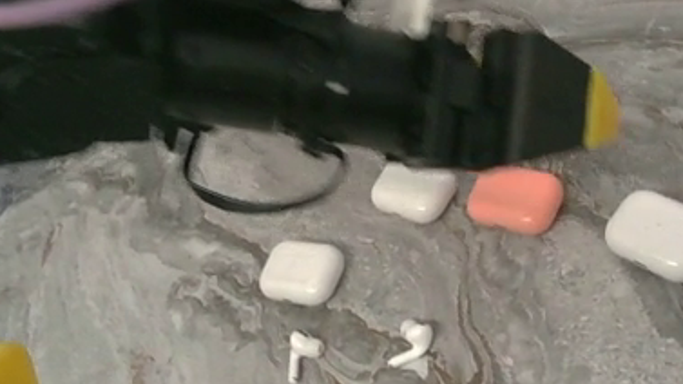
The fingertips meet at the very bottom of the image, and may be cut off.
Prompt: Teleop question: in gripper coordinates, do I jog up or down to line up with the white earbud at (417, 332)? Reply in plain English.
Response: For pointing at the white earbud at (417, 332), the required vertical shift in the gripper frame is down.

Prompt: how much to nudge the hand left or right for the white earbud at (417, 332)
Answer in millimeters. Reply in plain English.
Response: Measured sideways from the fingers, the position of the white earbud at (417, 332) is 22 millimeters to the right.

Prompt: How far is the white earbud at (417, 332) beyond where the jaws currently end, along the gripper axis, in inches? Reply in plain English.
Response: The white earbud at (417, 332) lies ahead of the gripper tips, along the gripper axis, by 10 inches.

